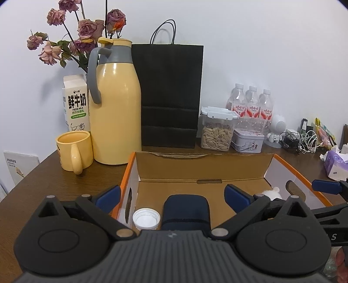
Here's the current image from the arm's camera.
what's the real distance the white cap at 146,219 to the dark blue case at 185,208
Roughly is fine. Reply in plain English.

They're about 6 cm apart.

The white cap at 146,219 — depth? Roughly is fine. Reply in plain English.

Looks like 22 cm.

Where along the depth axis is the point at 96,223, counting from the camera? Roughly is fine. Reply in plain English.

The camera is 7 cm from the point at 96,223.

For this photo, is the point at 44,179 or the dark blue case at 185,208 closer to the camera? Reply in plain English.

The dark blue case at 185,208, by the look of it.

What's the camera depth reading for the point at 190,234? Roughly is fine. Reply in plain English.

It's roughly 6 cm from the lens.

